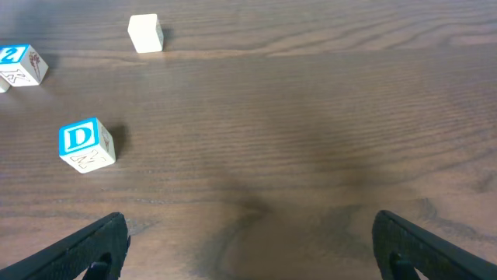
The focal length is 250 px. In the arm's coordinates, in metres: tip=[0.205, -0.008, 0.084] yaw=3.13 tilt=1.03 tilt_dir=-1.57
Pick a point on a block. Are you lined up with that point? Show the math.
Block: pixel (87, 152)
Going straight down, the gripper lands at: (248, 267)
Error right in the image ≈ -0.125 m
Error up in the image ≈ 0.076 m
Image right, in the arm's axes = (cos(yaw), sin(yaw)) = (cos(3.13), sin(3.13)) = (-1.000, 0.012)
Image up, in the arm's axes = (-sin(yaw), cos(yaw)) = (-0.012, -1.000)
Move = error right × image right + error up × image up = -0.125 × (-1.000, 0.012) + 0.076 × (-0.012, -1.000) = (0.124, -0.077) m
Goal = tip + move = (0.205, -0.008) + (0.124, -0.077) = (0.329, -0.085) m
Distance to move = √(0.124² + (-0.077)²) = 0.146 m
Lined up (within 0.02 m)? 0.146 ≥ 0.02, so no
